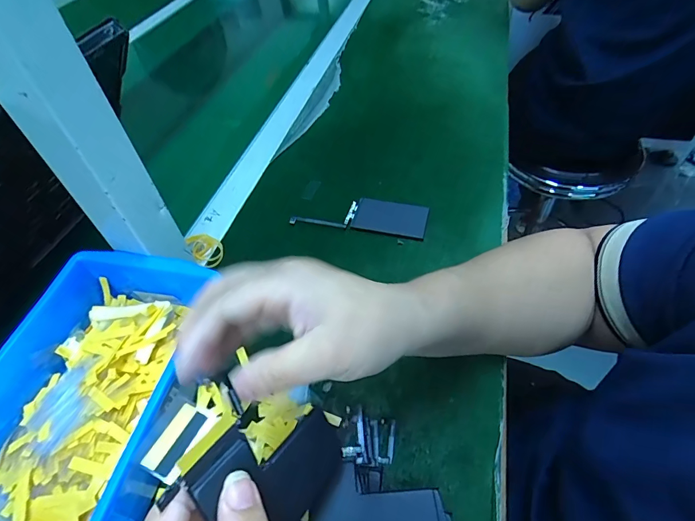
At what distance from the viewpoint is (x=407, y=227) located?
1.365 ft

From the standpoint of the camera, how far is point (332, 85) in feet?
2.074

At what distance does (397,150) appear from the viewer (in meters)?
0.524

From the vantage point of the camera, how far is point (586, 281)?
0.927 feet

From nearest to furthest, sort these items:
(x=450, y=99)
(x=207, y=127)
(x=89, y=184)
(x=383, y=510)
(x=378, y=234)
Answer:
1. (x=383, y=510)
2. (x=89, y=184)
3. (x=378, y=234)
4. (x=450, y=99)
5. (x=207, y=127)

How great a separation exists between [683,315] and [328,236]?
0.965 ft

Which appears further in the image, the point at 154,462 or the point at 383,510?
the point at 383,510

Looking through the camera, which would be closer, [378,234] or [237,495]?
[237,495]

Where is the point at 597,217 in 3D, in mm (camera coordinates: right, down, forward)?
(1003, -174, 1548)

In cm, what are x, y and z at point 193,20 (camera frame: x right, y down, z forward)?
(-58.7, -91.5, 147.5)

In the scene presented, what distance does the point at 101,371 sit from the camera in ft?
0.980

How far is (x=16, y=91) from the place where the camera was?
0.218 metres

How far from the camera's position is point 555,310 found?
0.278 metres

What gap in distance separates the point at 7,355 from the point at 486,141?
0.536 m

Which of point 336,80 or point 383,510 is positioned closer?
point 383,510

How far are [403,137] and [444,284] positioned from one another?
349mm

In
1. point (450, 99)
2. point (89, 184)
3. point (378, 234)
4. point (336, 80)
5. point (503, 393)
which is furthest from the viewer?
point (336, 80)

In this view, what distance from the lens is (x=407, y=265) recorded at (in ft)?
1.295

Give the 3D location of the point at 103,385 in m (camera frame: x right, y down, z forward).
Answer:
(-0.185, 0.094, 0.293)

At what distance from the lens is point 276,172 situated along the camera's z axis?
49.2cm

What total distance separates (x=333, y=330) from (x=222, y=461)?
0.245 feet

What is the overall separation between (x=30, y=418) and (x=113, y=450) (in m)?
0.079

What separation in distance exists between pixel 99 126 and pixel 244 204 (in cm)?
20.7
